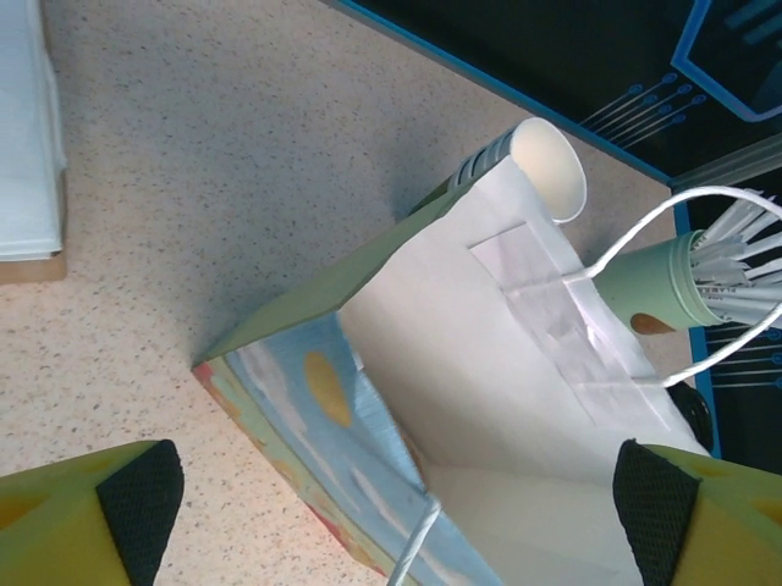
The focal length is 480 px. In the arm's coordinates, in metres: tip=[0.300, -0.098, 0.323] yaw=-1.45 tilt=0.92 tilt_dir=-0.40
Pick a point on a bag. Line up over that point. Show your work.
Bag: pixel (468, 326)
Where the gripper would land: (166, 439)
Error right in the picture ≈ 0.141 m
Error up in the picture ≈ 0.071 m
Picture right, in the arm's axes = (cos(yaw), sin(yaw)) = (cos(-1.45), sin(-1.45)) = (0.121, -0.993)
Picture up, in the arm's axes = (-sin(yaw), cos(yaw)) = (0.993, 0.121)
Move = error right * picture right + error up * picture up = 0.141 * (0.121, -0.993) + 0.071 * (0.993, 0.121) = (0.088, -0.131) m
Target = tip + move = (0.300, -0.098) + (0.088, -0.131) = (0.388, -0.229) m
Length of the move = sqrt(0.088^2 + (-0.131)^2) = 0.158 m
Lined up already (within 0.02 m)? 0.158 >= 0.02, so no
